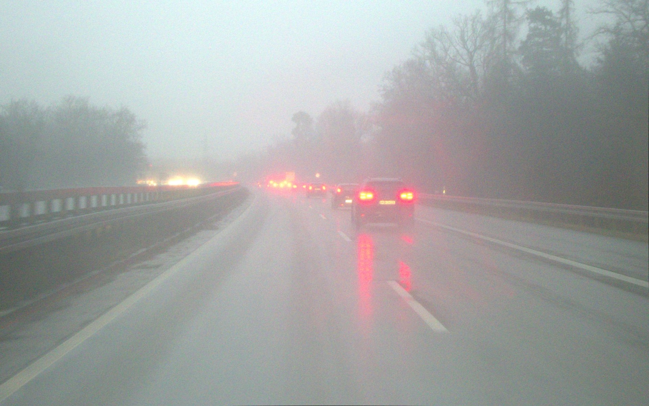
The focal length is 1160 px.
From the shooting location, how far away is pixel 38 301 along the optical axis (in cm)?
1346

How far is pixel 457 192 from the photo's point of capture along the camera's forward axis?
70327mm

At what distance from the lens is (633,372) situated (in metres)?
9.42

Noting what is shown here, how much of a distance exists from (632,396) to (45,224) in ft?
41.8

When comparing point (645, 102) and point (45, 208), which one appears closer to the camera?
point (45, 208)

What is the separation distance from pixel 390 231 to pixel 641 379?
85.7 feet

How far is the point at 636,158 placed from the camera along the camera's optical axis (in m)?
27.2

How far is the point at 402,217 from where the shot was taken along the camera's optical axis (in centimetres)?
3520

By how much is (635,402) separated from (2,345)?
5738 mm

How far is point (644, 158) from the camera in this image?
88.9 ft

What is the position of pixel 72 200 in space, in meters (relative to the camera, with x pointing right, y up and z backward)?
(-4.63, -0.04, -21.50)

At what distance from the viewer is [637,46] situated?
27229 mm

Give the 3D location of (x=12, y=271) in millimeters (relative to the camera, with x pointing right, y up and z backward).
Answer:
(-3774, -879, -14098)

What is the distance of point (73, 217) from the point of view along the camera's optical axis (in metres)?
21.7

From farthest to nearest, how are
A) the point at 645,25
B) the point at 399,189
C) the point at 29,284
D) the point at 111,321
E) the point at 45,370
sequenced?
the point at 399,189
the point at 645,25
the point at 29,284
the point at 111,321
the point at 45,370

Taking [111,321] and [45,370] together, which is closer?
[45,370]

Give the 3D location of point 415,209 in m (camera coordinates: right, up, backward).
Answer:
(2.81, -0.31, -35.04)

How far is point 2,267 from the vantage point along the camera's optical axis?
14.0 metres

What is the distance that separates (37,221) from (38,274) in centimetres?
508

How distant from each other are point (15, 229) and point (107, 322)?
4.84 m

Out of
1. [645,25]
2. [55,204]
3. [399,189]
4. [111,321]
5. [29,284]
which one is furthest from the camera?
[399,189]

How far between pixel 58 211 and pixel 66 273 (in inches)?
205
